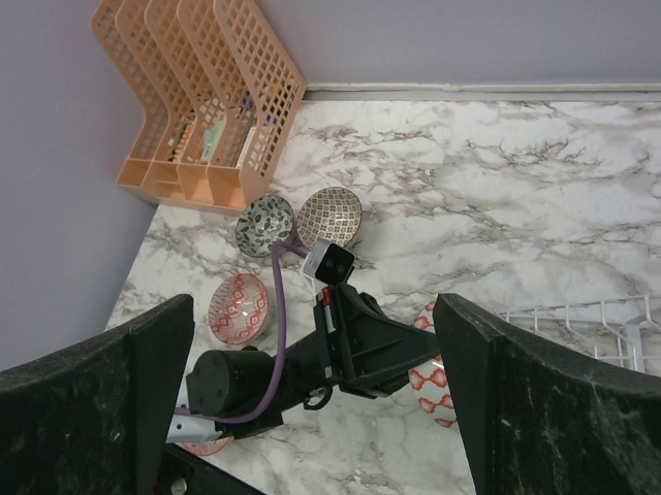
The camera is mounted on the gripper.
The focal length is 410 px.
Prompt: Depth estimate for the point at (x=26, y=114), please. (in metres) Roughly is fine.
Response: Around 0.70 m.

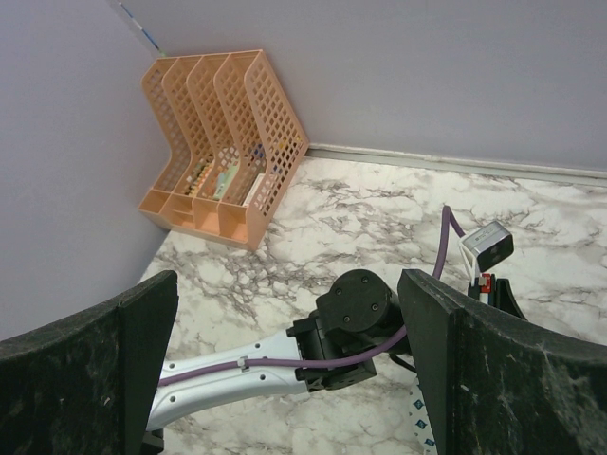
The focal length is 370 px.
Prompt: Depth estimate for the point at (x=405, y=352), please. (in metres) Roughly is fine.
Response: Around 0.36 m.

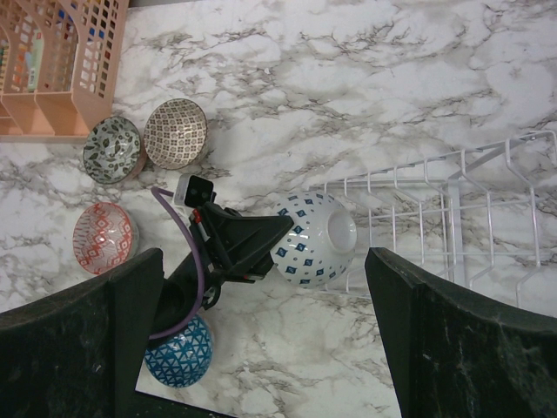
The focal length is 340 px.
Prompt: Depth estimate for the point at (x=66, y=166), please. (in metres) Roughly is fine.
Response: Around 0.67 m.

